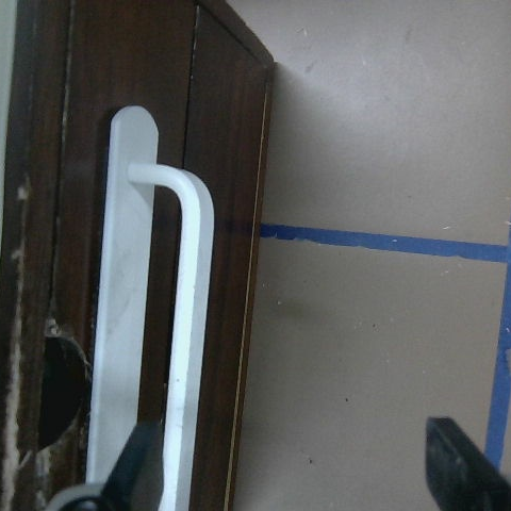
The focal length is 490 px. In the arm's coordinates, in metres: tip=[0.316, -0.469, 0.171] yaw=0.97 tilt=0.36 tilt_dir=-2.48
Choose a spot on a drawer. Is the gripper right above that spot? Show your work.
Drawer: pixel (231, 213)
Going straight down, the gripper lands at: (364, 347)
Offset right in the image: about -0.070 m
Offset up in the image: about 0.086 m
Image right, in the arm's axes = (cos(yaw), sin(yaw)) = (cos(0.97), sin(0.97)) = (0.565, 0.825)
Image up, in the arm's axes = (-sin(yaw), cos(yaw)) = (-0.825, 0.565)
Move = offset right * image right + offset up * image up = -0.070 * (0.565, 0.825) + 0.086 * (-0.825, 0.565) = (-0.110, -0.009) m
New position = tip + move = (0.316, -0.469) + (-0.110, -0.009) = (0.206, -0.478) m
Length of the move = sqrt((-0.110)^2 + (-0.009)^2) = 0.110 m
Lined up (within 0.02 m)? 0.110 >= 0.02, so no
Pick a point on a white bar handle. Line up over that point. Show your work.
White bar handle: pixel (184, 318)
Going straight down, the gripper lands at: (364, 347)
Offset right in the image: about -0.044 m
Offset up in the image: about 0.036 m
Image right, in the arm's axes = (cos(yaw), sin(yaw)) = (cos(0.97), sin(0.97)) = (0.565, 0.825)
Image up, in the arm's axes = (-sin(yaw), cos(yaw)) = (-0.825, 0.565)
Move = offset right * image right + offset up * image up = -0.044 * (0.565, 0.825) + 0.036 * (-0.825, 0.565) = (-0.055, -0.016) m
New position = tip + move = (0.316, -0.469) + (-0.055, -0.016) = (0.261, -0.485) m
Length of the move = sqrt((-0.055)^2 + (-0.016)^2) = 0.057 m
Lined up before moving (within 0.02 m)? 0.057 >= 0.02, so no
